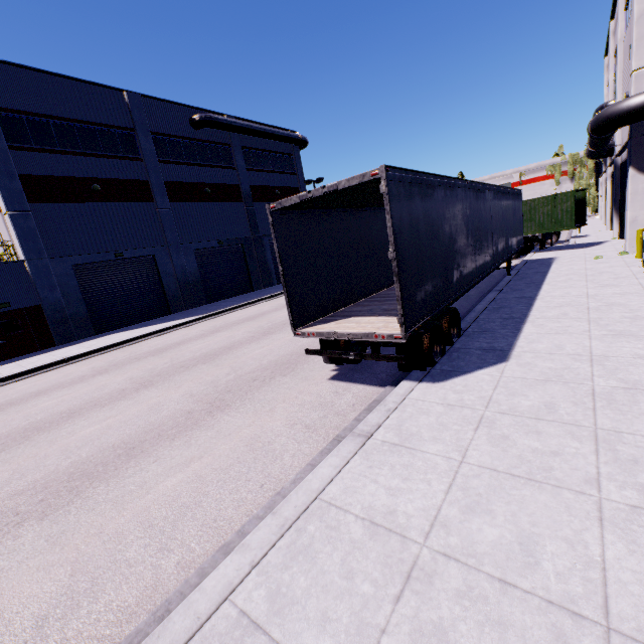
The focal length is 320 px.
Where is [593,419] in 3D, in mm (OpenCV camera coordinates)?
(3510, 1257, 4168)

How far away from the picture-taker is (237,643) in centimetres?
242

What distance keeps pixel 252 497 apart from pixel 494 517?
2871 mm

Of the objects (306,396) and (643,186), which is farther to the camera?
(643,186)

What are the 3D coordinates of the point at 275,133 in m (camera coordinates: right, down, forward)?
(-4.35, -17.54, 29.94)

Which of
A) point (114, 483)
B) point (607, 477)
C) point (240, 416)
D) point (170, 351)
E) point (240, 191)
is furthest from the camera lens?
point (240, 191)

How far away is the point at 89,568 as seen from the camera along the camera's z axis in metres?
3.64

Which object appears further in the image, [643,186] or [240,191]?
[240,191]

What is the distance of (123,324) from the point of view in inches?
848

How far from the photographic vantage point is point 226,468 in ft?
16.3

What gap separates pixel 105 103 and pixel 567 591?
2863cm

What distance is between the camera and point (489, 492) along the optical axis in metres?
3.34

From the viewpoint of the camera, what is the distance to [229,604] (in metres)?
2.71

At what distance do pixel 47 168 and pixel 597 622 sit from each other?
2598 cm

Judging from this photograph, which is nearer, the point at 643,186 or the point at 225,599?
the point at 225,599

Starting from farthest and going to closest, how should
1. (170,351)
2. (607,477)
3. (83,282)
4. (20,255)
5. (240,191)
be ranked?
(240,191) → (83,282) → (20,255) → (170,351) → (607,477)

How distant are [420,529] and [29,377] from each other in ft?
53.8

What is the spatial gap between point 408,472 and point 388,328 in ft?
9.12

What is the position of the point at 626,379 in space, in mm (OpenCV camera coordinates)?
(4638, 882, 4906)

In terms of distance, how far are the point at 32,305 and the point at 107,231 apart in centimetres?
600

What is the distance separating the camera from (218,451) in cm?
547

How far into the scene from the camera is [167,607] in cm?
298

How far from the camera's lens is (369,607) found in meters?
2.50
